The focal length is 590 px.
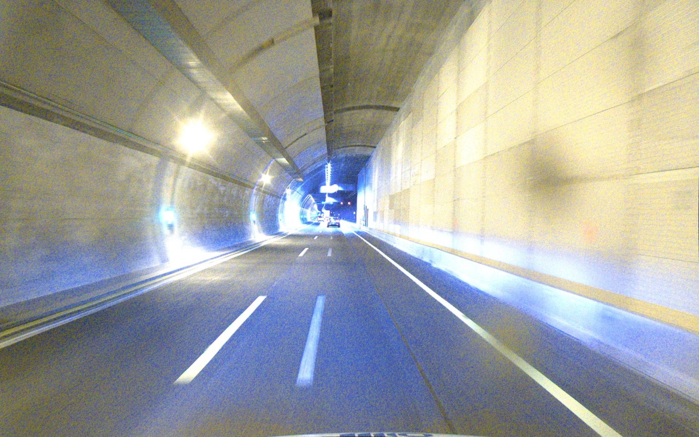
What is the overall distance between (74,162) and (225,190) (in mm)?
16292

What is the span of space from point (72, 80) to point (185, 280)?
520 cm

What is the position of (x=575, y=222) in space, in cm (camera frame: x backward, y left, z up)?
(-988, -370, -12)

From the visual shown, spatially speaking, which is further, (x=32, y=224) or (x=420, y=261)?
(x=420, y=261)

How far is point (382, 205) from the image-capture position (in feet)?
164

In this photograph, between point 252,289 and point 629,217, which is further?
point 252,289

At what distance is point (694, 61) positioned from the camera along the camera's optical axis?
6.66 meters

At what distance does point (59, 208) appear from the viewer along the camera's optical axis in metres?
11.5

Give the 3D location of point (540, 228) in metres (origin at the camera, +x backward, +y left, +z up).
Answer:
(-11.50, -3.62, -0.25)

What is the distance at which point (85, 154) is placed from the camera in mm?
12382

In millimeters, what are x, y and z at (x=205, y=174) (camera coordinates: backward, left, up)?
(-23260, 5908, 1536)

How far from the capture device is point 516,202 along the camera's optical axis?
13.2m

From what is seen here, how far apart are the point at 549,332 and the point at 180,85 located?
11455 millimetres

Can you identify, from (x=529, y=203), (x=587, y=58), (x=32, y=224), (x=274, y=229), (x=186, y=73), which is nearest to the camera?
(x=587, y=58)

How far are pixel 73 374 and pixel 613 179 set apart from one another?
734cm

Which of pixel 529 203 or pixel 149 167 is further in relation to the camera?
pixel 149 167

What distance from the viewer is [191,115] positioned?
17.7 metres

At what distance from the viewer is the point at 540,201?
11.6 metres

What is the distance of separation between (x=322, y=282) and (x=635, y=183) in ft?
25.8

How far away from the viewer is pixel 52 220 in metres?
11.2

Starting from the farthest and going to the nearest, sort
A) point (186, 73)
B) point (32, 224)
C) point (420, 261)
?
point (420, 261) → point (186, 73) → point (32, 224)

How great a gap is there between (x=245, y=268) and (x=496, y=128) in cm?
820

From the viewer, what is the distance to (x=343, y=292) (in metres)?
12.1
